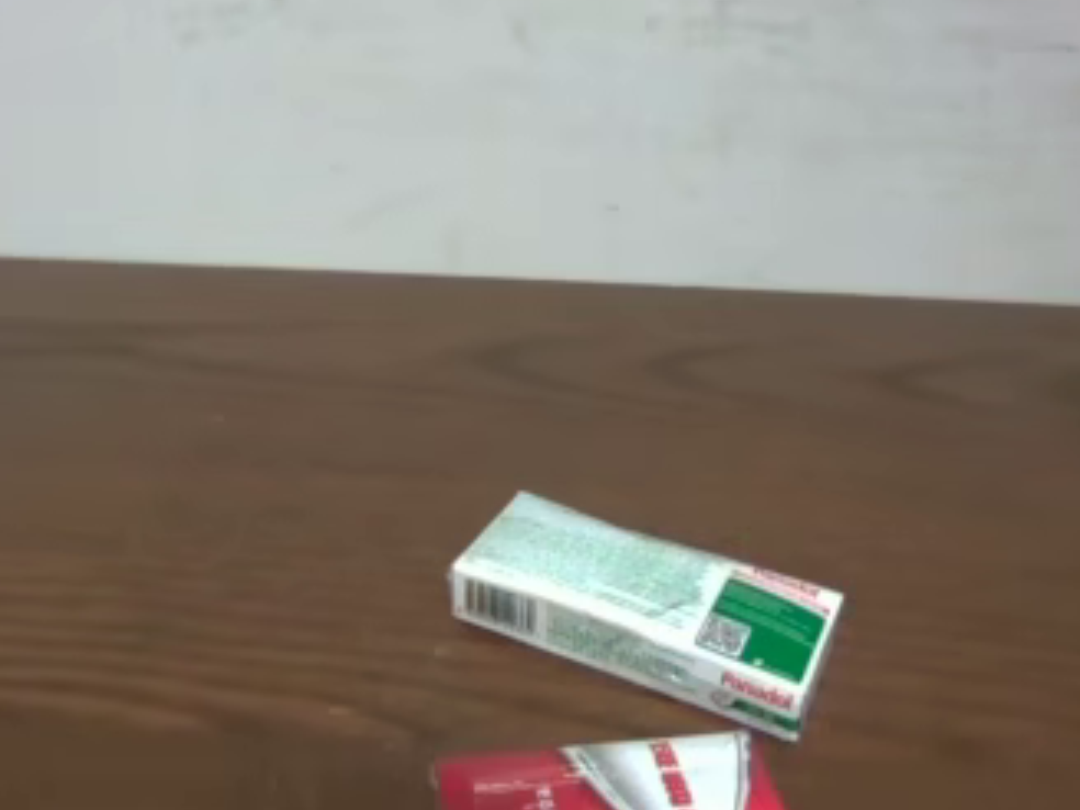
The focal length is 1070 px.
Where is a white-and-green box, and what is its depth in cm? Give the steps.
Position in the image: (660, 614)
Edges: (468, 550), (818, 667)
Size in pixels = √((818 - 468)² + (667 - 550)²) = 369 px
Actual size ≈ 11.6 cm
Distance = focal length · actual size / size in pixels = 1070 · 11.6 / 369 = 33.6 cm
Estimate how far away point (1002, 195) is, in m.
0.571
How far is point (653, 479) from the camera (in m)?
0.448
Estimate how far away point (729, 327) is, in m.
0.570
